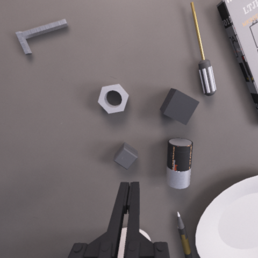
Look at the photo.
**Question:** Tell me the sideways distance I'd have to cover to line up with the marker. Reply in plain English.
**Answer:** 2.9 inches right or so.

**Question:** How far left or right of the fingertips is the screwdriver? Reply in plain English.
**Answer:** Just about 3.2 inches right.

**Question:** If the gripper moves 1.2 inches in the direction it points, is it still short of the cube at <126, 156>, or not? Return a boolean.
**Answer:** true

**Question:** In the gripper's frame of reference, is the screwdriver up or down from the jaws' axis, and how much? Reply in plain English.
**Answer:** About 3.4 inches up.

